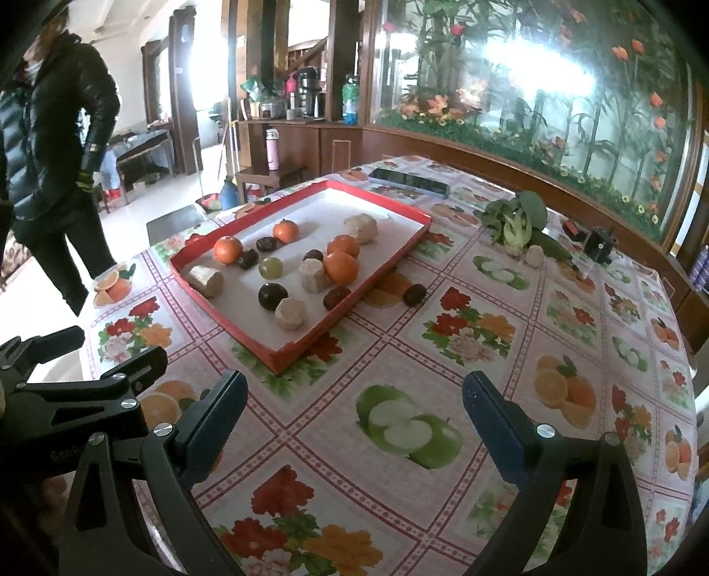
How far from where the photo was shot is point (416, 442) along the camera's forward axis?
169 millimetres

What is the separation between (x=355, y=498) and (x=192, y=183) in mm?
3452

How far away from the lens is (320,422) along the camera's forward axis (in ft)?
0.585

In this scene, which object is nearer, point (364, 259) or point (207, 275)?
point (207, 275)

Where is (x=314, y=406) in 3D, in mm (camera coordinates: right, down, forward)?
(-28, 82, 188)

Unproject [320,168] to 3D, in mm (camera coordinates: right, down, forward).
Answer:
(-191, -751, 1479)

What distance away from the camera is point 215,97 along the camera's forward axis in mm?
3147

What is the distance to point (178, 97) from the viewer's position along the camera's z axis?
2.188 m

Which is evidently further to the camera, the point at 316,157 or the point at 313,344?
the point at 316,157

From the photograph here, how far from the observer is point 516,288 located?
0.979ft

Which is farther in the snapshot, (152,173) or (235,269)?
(152,173)

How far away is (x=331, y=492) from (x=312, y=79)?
2.014 meters

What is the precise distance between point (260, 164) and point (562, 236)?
1.702m

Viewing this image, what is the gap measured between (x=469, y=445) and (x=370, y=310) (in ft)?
0.506

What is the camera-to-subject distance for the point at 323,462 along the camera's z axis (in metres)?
0.156

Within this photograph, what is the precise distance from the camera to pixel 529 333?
0.810ft

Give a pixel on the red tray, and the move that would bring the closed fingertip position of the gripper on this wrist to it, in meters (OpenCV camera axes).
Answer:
[306,344], offset (-0.037, 0.001, 0.078)

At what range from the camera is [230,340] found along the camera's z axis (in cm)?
22.5
